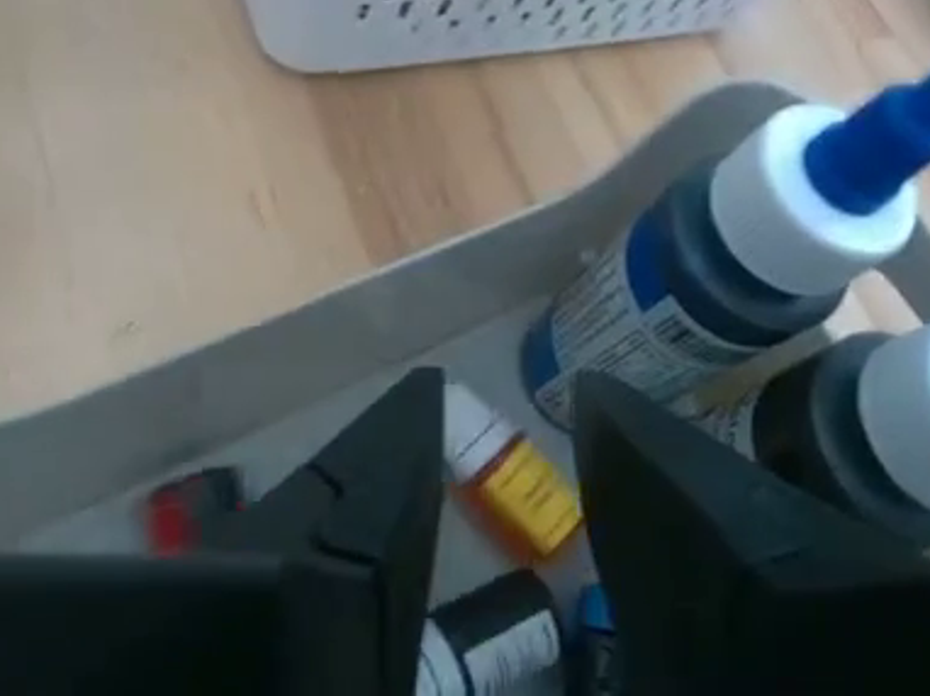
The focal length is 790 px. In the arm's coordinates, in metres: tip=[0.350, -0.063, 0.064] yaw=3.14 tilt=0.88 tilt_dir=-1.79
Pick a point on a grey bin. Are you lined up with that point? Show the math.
Grey bin: at (42, 427)
Spot straight below the gripper: (406, 507)
Offset right in the image ≈ -0.066 m
Offset up in the image ≈ -0.002 m
Image right, in the arm's axes = (cos(yaw), sin(yaw)) = (cos(3.14), sin(3.14)) = (-1.000, 0.002)
Image up, in the arm's axes = (-sin(yaw), cos(yaw)) = (-0.002, -1.000)
Move = offset right × image right + offset up × image up = -0.066 × (-1.000, 0.002) + (-0.002) × (-0.002, -1.000) = (0.066, 0.002) m
New position = tip + move = (0.350, -0.063) + (0.066, 0.002) = (0.416, -0.061) m
Length of the move = √(0.066² + 0.002²) = 0.066 m
Lined up (within 0.02 m)? 0.066 ≥ 0.02, so no
